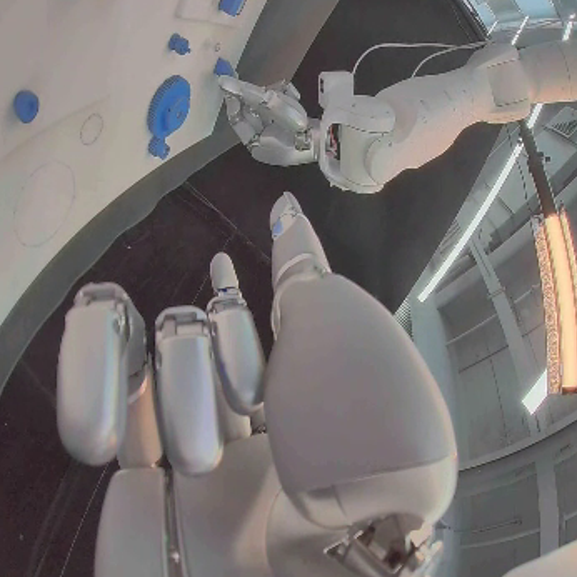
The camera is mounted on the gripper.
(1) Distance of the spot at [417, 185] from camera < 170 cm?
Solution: yes
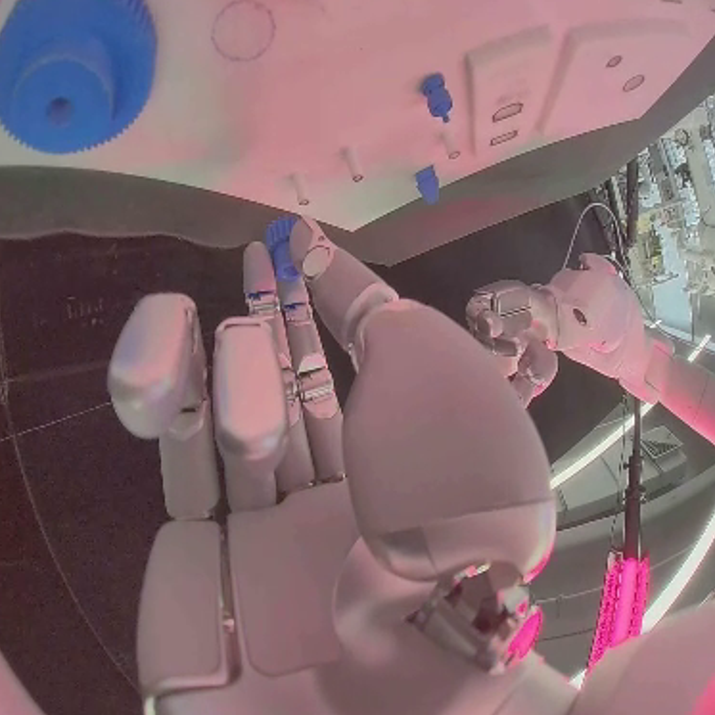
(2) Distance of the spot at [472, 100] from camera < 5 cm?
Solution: no
